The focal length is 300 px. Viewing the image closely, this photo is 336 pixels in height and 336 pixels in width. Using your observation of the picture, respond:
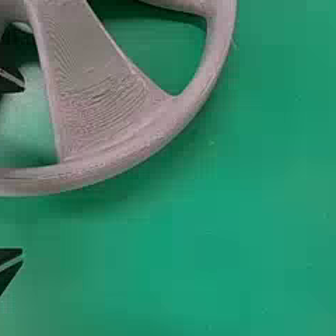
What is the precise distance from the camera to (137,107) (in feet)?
0.694

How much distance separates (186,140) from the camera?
248 mm

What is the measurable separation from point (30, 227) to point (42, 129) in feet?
0.235

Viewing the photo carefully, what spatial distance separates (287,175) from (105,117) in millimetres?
171

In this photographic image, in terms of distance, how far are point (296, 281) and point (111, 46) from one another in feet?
0.809

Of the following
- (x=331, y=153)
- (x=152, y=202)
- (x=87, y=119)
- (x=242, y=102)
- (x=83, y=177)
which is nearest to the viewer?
(x=83, y=177)

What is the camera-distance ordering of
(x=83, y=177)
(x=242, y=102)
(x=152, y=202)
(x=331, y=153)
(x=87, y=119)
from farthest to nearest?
1. (x=331, y=153)
2. (x=242, y=102)
3. (x=152, y=202)
4. (x=87, y=119)
5. (x=83, y=177)

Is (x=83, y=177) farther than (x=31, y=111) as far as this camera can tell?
No

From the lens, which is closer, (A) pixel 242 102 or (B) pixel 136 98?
(B) pixel 136 98

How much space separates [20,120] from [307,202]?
252 millimetres

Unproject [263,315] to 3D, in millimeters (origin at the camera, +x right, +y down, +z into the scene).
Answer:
(81, 125, 257)

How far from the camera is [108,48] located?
20.3 cm

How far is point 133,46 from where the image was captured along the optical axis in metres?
0.244

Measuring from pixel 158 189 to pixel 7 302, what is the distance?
134 mm

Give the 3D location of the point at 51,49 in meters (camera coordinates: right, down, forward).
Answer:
(-0.074, -0.075, 0.188)

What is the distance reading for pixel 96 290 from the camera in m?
0.219

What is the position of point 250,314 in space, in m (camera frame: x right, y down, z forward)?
(0.068, 0.123, 0.253)

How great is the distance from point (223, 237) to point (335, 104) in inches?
6.89

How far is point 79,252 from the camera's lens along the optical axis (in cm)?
21.8

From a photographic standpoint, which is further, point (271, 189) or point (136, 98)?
point (271, 189)

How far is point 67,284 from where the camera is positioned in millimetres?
214

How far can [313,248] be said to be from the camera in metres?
0.277

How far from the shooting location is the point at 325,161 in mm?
291
